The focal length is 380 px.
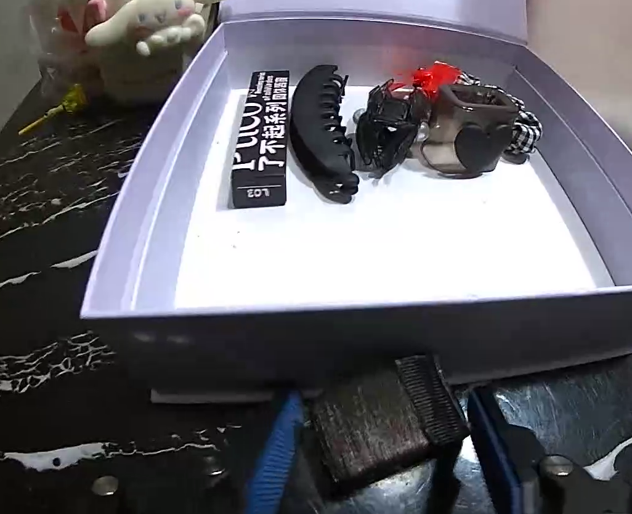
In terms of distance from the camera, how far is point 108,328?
0.273 ft

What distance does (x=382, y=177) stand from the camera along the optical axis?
0.193 metres

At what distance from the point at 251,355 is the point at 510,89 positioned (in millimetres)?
272

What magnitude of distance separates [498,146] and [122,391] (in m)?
0.212

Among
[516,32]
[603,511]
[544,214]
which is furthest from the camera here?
[516,32]

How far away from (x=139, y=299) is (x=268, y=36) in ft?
0.651

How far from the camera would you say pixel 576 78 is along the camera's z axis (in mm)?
208

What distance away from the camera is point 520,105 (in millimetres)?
201

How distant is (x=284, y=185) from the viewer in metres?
0.170

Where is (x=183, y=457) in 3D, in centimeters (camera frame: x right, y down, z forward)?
(-4.9, 6.7, 11.2)

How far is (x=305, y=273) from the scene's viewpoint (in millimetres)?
156

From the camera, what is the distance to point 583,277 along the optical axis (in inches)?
6.16

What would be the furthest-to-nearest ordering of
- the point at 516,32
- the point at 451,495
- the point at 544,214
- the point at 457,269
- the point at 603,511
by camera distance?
the point at 516,32 → the point at 544,214 → the point at 457,269 → the point at 451,495 → the point at 603,511

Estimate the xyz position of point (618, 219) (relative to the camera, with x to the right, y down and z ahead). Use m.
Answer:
(0.155, -0.024, 0.150)

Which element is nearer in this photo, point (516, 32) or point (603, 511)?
point (603, 511)

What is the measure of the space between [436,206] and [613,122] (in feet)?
0.577

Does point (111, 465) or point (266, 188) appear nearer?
point (111, 465)

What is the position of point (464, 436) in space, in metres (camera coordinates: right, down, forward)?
(0.038, 0.047, 0.084)

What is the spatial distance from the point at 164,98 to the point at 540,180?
264 millimetres

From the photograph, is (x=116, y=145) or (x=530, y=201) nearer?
(x=530, y=201)

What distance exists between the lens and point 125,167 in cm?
20.9

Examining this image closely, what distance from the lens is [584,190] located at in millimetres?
176
